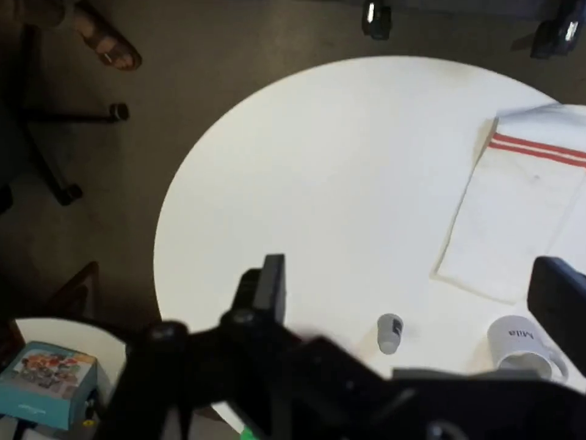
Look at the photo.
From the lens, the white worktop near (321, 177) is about 75.8cm away.
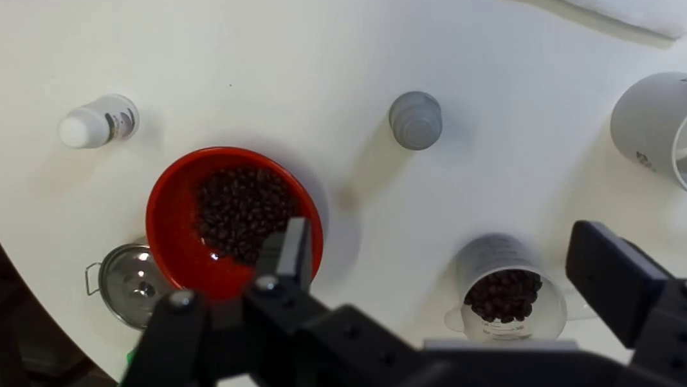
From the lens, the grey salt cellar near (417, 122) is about 34.9cm away.
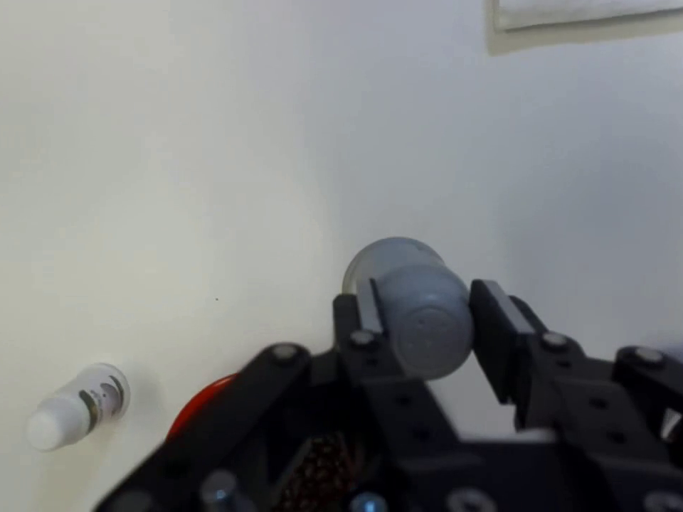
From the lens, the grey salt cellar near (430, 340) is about 16.5cm away.
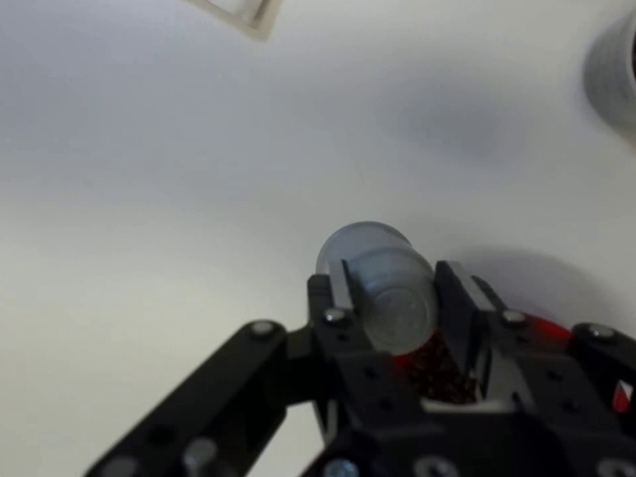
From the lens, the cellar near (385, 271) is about 16.2cm away.
